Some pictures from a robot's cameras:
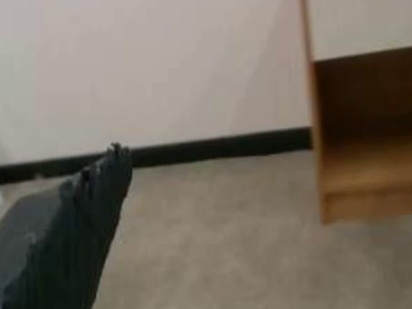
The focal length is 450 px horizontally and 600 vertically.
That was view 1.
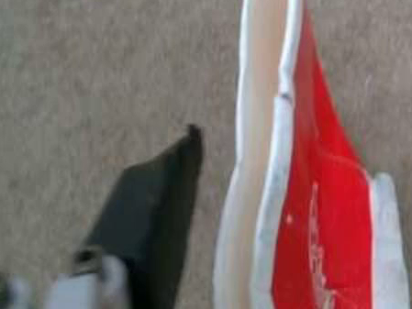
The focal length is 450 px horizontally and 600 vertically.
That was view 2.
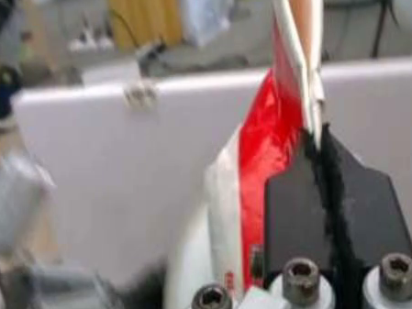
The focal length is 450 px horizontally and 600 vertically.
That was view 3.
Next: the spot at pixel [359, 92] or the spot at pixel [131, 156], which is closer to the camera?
The spot at pixel [359, 92].
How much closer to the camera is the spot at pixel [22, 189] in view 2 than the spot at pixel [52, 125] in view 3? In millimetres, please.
439 millimetres.
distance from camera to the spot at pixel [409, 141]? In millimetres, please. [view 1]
Approx. 978 millimetres.
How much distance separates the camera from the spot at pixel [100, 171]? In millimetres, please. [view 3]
Approx. 706 millimetres.
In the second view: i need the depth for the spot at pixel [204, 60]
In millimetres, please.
Approx. 259 millimetres.
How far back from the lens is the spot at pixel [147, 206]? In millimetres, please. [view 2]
Approx. 97 millimetres.
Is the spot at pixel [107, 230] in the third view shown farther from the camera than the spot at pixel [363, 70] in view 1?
No.
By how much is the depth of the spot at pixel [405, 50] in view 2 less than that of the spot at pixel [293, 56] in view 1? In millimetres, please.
941 millimetres.
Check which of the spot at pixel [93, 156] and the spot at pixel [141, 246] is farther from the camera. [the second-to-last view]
The spot at pixel [93, 156].
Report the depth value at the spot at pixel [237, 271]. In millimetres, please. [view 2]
Approx. 122 millimetres.
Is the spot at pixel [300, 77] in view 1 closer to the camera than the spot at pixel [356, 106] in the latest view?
No.
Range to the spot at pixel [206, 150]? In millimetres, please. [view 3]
Approx. 632 millimetres.
